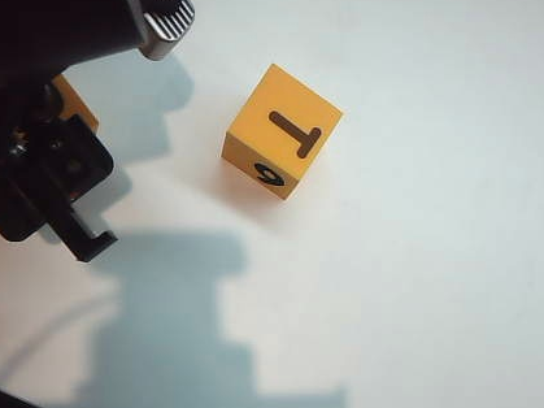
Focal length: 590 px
Input: Could you tell me the width of the yellow cube, in centimetres? Tell me briefly.
Output: About 5.0 cm across.
Input: What's the depth to the yellow cube, in centimetres? Tell me briefly.
Output: Approximately 34.2 cm.
